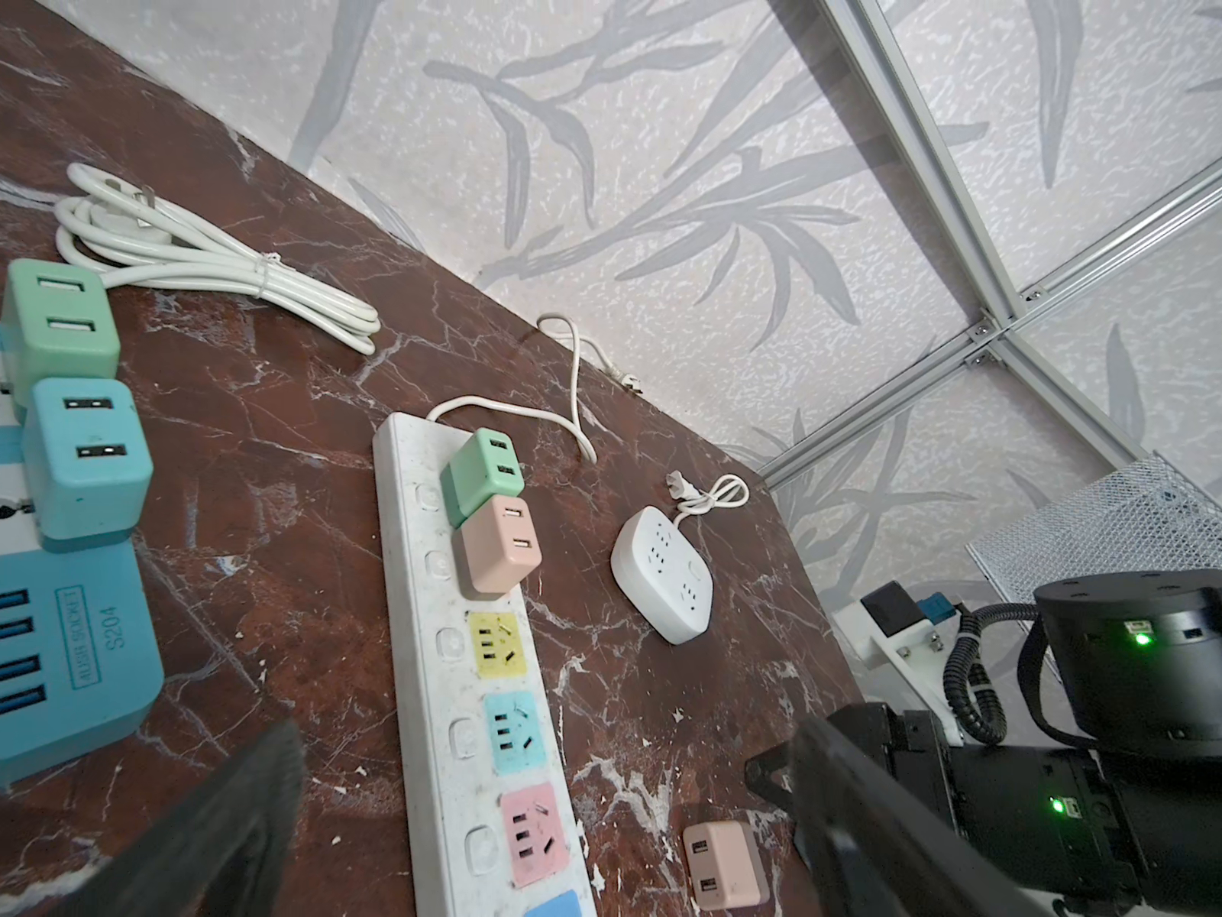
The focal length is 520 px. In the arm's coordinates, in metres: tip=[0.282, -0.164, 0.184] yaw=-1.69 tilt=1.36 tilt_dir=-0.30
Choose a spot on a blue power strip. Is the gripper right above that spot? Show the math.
Blue power strip: pixel (53, 635)
Going straight down, the gripper lands at: (220, 905)
Gap right in the picture ~ -0.086 m
Gap up in the picture ~ 0.055 m
Picture right, in the arm's axes = (cos(yaw), sin(yaw)) = (cos(-1.69), sin(-1.69)) = (-0.119, -0.993)
Picture up, in the arm's axes = (-sin(yaw), cos(yaw)) = (0.993, -0.119)
Move = gap right * picture right + gap up * picture up = -0.086 * (-0.119, -0.993) + 0.055 * (0.993, -0.119) = (0.065, 0.079) m
Goal = tip + move = (0.282, -0.164) + (0.065, 0.079) = (0.347, -0.085) m
Distance to move = sqrt(0.065**2 + 0.079**2) = 0.102 m
Lined up (within 0.02 m)? 0.102 >= 0.02, so no
